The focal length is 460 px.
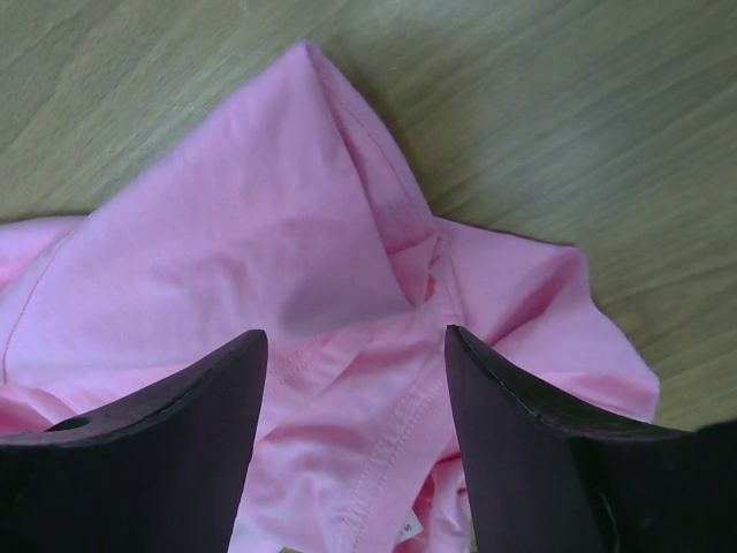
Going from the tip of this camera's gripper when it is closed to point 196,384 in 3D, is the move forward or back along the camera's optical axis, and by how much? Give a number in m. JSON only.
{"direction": "back", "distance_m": 0.053}

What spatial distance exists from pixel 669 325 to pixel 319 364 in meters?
0.15

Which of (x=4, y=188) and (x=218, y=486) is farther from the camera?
(x=4, y=188)

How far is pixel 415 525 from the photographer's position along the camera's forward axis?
0.639ft

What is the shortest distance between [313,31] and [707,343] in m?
0.21

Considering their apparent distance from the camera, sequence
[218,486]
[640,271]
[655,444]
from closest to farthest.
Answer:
[655,444] < [218,486] < [640,271]

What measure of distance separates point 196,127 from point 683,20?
0.572ft

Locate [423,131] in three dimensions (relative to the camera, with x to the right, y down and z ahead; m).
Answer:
(0.020, -0.055, 0.169)

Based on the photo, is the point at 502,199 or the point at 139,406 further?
the point at 502,199

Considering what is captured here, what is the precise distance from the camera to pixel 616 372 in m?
0.17

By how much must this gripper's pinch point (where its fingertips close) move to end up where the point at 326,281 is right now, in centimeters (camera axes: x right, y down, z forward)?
(-1.2, -1.8, 3.4)

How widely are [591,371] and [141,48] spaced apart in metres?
0.21

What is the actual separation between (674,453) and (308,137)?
151 millimetres

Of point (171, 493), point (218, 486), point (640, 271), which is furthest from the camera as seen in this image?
point (640, 271)

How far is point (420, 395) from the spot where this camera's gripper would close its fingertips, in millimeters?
51

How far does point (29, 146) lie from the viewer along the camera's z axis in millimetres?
183

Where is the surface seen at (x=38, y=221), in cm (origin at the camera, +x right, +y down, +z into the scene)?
(-14.3, -2.5, 19.3)

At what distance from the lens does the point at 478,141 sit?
6.67 inches

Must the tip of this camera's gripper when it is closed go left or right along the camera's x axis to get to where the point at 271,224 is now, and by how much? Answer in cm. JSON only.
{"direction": "left", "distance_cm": 3.4}

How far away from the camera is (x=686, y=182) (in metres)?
0.17

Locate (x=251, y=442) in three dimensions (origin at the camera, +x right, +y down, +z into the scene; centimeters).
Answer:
(-3.4, 4.6, 12.9)

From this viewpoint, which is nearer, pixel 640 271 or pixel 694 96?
pixel 694 96

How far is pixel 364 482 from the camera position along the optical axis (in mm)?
186

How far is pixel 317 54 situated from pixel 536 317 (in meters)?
0.13

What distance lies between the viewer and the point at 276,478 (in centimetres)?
19.6

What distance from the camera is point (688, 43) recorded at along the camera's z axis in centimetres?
15.1

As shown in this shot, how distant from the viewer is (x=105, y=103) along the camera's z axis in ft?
0.57
